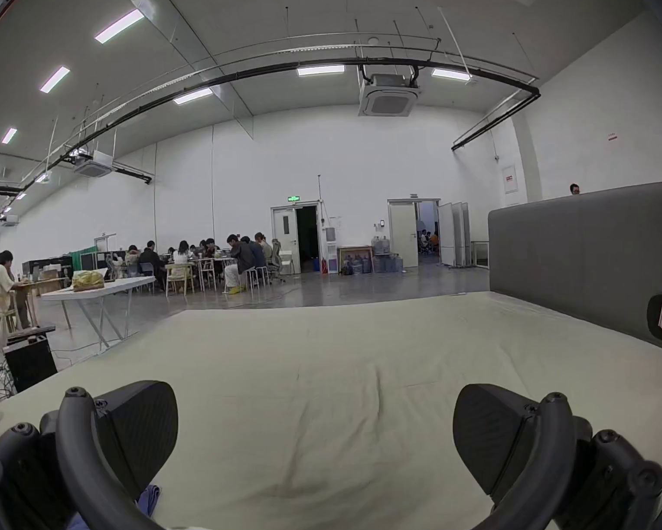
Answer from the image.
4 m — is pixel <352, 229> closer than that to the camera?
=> no
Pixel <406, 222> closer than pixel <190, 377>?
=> no
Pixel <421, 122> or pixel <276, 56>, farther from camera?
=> pixel <421, 122>
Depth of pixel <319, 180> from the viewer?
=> approximately 7.27 m
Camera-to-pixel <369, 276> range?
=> approximately 6.41 m
